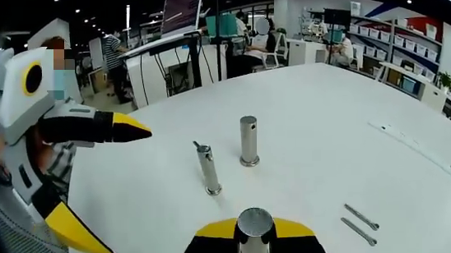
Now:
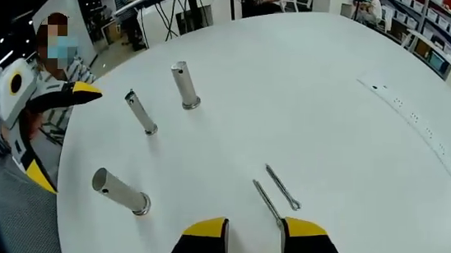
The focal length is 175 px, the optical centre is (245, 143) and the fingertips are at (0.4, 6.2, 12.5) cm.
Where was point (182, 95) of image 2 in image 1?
[243, 152]
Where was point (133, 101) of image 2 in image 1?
[208, 155]
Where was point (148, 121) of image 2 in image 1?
[215, 179]
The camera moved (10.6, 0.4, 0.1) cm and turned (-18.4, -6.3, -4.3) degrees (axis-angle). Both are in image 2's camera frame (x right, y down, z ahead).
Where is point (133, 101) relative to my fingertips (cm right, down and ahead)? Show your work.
In image 1: (208, 155)
Lens distortion: too large to triangulate
Estimated depth ≈ 15.7 cm
Right of the camera ≈ -12.0 cm
Down from the camera ≈ -4.5 cm
Offset = (right, down, depth) - fingertips = (-12.0, -4.5, 15.7) - (0.4, 6.2, 12.5) = (-12.4, -10.7, 3.2) cm
Would closing now pinch that exact spot? no
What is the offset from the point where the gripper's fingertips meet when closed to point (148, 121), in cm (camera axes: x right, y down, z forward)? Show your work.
In image 1: (215, 179)
Lens distortion: too large to triangulate
Estimated depth ≈ 18.8 cm
Right of the camera ≈ -11.7 cm
Down from the camera ≈ -2.7 cm
Offset = (right, down, depth) - fingertips = (-11.7, -2.7, 18.8) - (0.4, 6.2, 12.5) = (-12.1, -8.9, 6.3) cm
Would closing now pinch that exact spot? no
